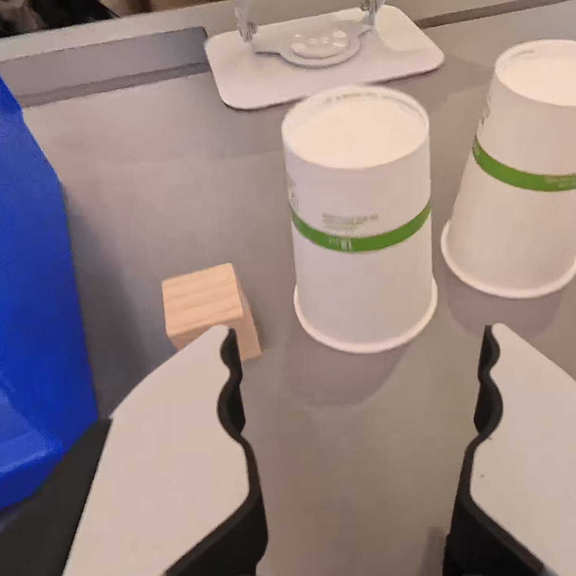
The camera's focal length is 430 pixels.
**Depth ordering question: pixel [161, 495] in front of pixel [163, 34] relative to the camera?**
yes

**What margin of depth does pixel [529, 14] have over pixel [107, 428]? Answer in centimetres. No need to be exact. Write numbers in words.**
forty-one centimetres

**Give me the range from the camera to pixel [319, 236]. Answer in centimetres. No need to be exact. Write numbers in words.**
twenty centimetres

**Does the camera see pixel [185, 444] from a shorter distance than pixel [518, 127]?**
yes

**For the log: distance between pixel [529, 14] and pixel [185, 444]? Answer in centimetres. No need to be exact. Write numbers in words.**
sixty-one centimetres

